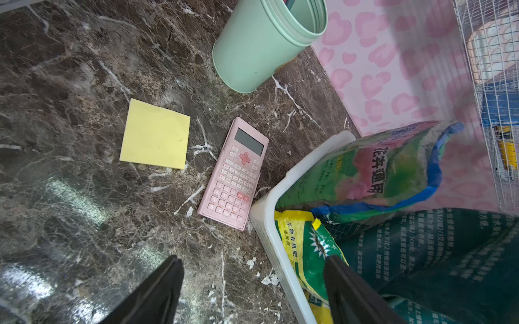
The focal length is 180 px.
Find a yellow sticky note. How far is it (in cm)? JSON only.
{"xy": [155, 137], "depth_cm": 24.1}
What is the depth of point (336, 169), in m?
0.228
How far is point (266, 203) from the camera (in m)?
0.214
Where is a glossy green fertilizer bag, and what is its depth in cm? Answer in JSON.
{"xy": [382, 173], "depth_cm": 17.8}
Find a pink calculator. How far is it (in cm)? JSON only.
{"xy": [226, 203], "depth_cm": 27.6}
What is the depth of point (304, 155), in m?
0.421
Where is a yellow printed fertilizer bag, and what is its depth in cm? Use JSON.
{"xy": [309, 243], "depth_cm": 21.1}
